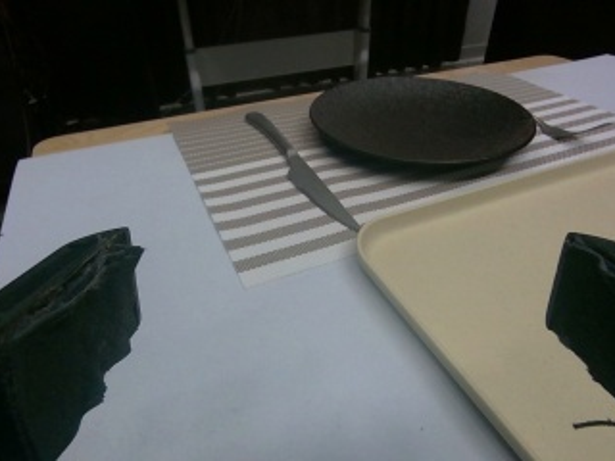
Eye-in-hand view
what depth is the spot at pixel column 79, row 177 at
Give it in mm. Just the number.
355
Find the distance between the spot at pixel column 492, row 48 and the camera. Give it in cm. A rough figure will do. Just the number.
150
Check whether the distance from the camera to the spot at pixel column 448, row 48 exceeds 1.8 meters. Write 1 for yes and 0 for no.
1
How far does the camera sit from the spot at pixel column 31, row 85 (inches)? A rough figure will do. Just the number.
60
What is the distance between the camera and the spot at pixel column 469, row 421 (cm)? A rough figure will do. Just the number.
18
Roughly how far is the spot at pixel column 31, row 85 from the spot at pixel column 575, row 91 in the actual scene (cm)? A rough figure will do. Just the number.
172
